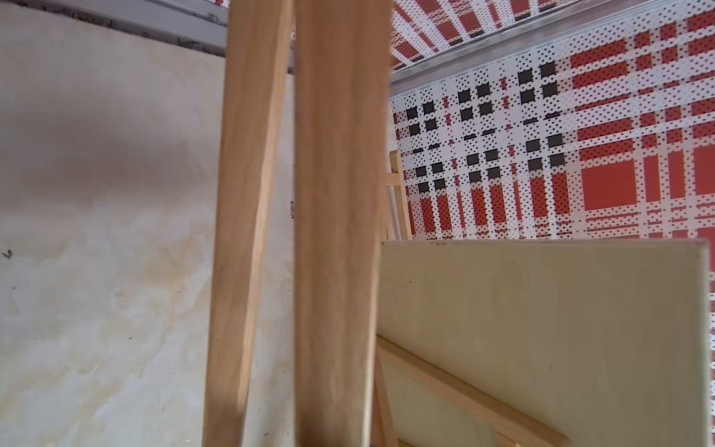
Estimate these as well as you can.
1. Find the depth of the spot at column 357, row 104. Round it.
The camera is 6cm from the spot at column 357, row 104.
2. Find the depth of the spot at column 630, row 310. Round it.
The camera is 24cm from the spot at column 630, row 310.
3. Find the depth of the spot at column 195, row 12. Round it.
The camera is 36cm from the spot at column 195, row 12.
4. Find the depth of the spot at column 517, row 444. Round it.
The camera is 30cm from the spot at column 517, row 444.
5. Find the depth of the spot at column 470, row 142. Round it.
The camera is 75cm from the spot at column 470, row 142.
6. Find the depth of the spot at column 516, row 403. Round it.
The camera is 31cm from the spot at column 516, row 403.
